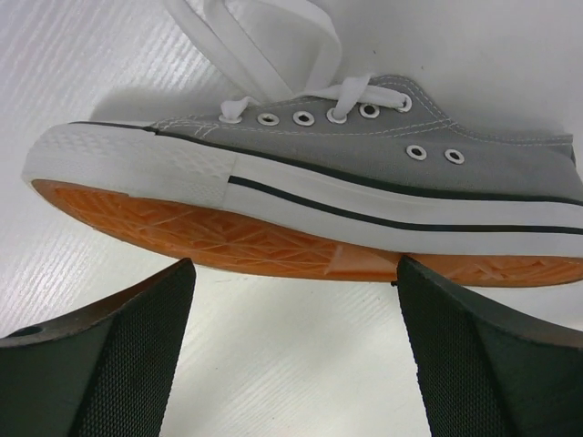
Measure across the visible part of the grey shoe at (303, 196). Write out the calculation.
True span ≈ 8.3 cm
Endpoints: (300, 276), (308, 96)
Span in pixels = √((308 - 300)² + (276 - 96)²) = 180 px
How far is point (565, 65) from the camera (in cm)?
17.5
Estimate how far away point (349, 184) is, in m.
0.132
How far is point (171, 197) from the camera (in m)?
0.125
